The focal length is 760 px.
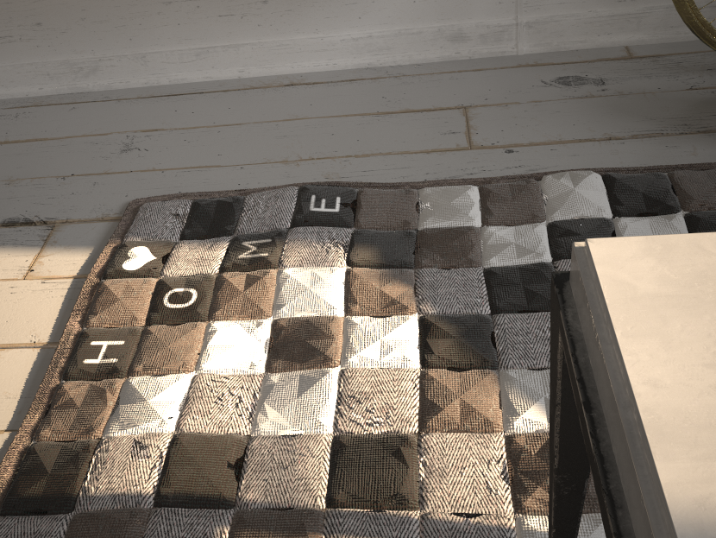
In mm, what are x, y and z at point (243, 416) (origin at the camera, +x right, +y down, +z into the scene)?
(-153, 195, 1034)

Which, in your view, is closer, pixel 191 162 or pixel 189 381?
pixel 189 381

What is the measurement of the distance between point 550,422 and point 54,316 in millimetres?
899

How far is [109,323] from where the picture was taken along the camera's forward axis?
1.19 meters

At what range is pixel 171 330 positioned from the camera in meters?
1.16

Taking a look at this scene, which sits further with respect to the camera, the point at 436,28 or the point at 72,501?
the point at 436,28

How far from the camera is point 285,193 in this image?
139cm

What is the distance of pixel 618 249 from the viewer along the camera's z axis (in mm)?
474

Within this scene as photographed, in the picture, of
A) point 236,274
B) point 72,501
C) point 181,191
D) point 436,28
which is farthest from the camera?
point 436,28

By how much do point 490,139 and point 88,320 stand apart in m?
0.81

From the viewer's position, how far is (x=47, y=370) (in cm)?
114

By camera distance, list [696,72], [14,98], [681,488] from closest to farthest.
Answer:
[681,488] → [696,72] → [14,98]

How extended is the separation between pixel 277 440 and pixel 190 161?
75 centimetres

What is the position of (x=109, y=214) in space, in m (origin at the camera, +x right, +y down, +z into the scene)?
(-0.47, -0.10, 1.44)

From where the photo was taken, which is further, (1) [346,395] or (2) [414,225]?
(2) [414,225]

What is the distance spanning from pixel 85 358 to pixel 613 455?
897 millimetres

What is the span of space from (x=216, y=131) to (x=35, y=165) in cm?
40

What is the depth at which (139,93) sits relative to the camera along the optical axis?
1.80 m

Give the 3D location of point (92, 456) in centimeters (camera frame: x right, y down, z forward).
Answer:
(-35, 24, 101)

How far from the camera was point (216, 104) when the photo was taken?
1720 millimetres

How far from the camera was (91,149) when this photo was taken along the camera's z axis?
1.63m

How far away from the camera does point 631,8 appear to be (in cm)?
168

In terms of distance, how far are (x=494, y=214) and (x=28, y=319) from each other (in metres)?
0.79
